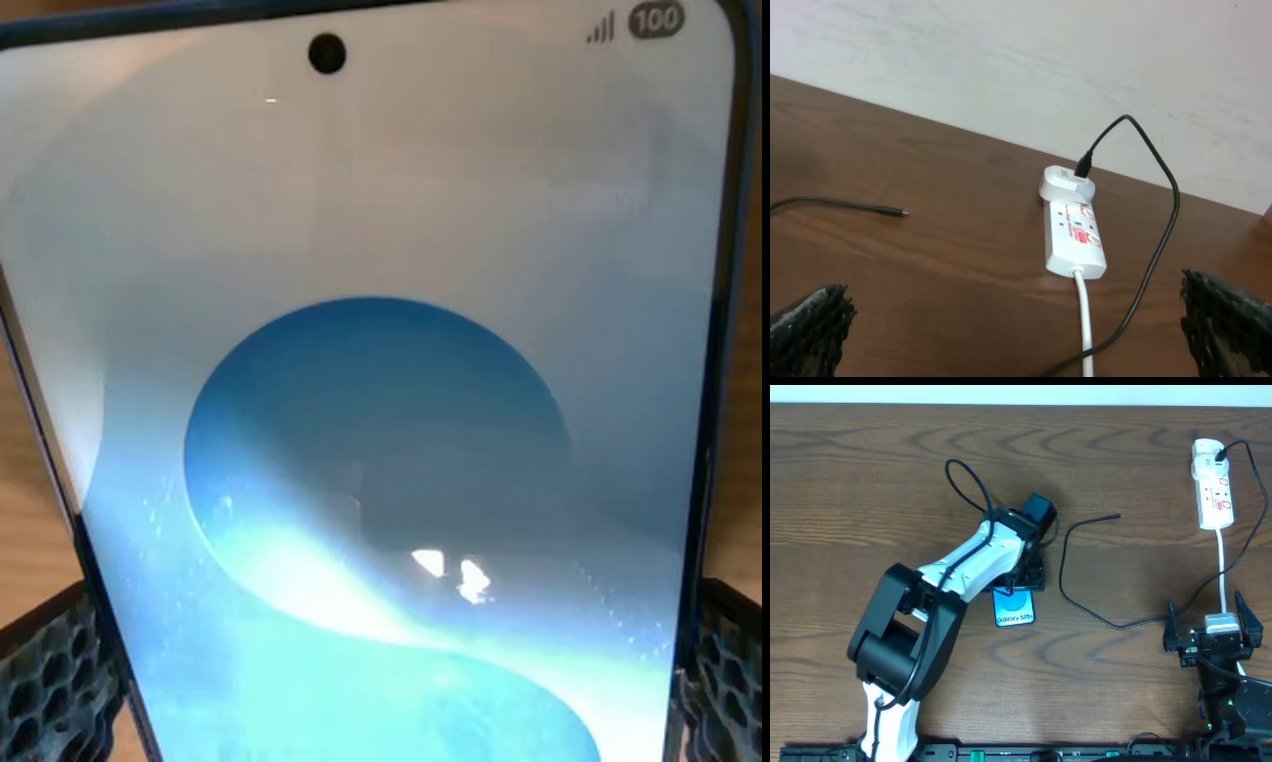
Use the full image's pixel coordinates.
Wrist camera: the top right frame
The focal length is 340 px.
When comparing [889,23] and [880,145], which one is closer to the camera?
[880,145]

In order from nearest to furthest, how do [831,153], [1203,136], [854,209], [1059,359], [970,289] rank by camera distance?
[1059,359]
[970,289]
[854,209]
[831,153]
[1203,136]

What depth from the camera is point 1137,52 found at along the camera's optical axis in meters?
0.55

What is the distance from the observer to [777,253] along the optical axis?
275 mm

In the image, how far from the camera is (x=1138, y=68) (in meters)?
0.56

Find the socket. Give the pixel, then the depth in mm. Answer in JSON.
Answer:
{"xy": [1074, 232], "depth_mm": 383}

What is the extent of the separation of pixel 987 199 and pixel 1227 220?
0.45 meters

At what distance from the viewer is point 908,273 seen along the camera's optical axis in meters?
0.30

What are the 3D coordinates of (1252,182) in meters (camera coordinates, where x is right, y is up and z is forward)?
(0.443, 0.011, 0.664)

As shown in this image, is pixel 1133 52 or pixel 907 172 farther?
pixel 1133 52

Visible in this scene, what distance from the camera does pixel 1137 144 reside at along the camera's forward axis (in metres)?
0.62

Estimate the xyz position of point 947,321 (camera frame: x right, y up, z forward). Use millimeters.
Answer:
(-60, -108, 272)

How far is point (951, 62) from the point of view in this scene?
0.55 meters

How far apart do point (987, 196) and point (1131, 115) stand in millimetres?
312

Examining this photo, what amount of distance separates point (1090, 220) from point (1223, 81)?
1.199 ft

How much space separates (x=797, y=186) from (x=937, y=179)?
160mm

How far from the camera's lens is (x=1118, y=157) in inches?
25.09

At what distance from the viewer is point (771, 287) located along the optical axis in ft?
0.82

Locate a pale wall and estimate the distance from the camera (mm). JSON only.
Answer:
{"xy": [1041, 63], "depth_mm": 552}
